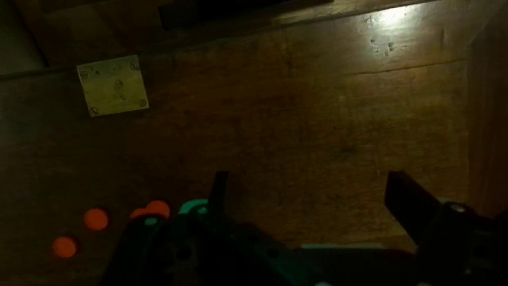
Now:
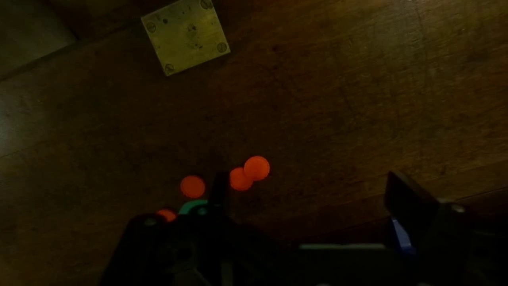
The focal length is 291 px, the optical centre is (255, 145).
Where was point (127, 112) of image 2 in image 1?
[48, 141]
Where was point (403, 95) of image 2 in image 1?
[289, 170]
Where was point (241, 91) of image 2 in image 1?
[153, 142]
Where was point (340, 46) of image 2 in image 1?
[240, 120]
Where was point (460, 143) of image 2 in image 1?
[335, 219]
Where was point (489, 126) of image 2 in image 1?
[357, 208]
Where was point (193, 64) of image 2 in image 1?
[115, 112]
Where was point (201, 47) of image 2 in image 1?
[124, 99]
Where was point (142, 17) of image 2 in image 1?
[77, 66]
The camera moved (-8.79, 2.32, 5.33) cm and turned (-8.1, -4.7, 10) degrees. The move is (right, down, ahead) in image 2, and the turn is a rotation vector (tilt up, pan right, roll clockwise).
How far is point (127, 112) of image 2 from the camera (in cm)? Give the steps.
Same point in image 1: (48, 141)
Lens distortion: small
Corrected for the turn = (48, 141) rotated by (8.1, 4.7, -10) degrees = (80, 133)
Disparity in x = 80 - 127 = -47 px
Pixels from centre = 80 - 255 = -175 px
Depth = (focal length · move right - pixels from centre · move ahead) / disparity = (291 · (-8.79) - (-175) · 5.33) / (-47) = (-2557.89 - (-932.75)) / (-47) = -1625.14 / (-47) = 34.6 cm
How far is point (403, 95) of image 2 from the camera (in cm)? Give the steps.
Same point in image 1: (289, 170)
Lens distortion: small
Corrected for the turn = (289, 170) rotated by (8.1, 4.7, -10) degrees = (314, 121)
Disparity in x = 314 - 403 = -89 px
Pixels from centre = 314 - 255 = 59 px
Depth = (focal length · move right - pixels from centre · move ahead) / disparity = (291 · (-8.79) - 59 · 5.33) / (-89) = (-2557.89 - 314.47) / (-89) = -2872.36 / (-89) = 32.3 cm
